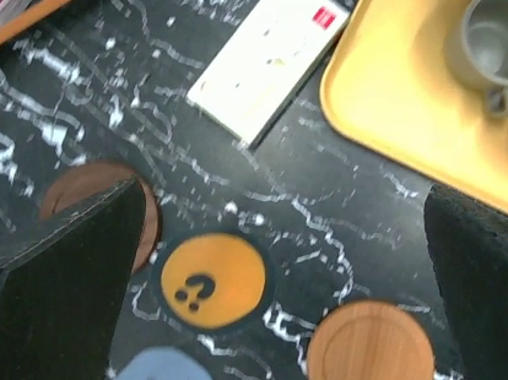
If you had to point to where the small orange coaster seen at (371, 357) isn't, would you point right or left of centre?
left
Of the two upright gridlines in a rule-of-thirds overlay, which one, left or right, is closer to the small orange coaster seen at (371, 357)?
right
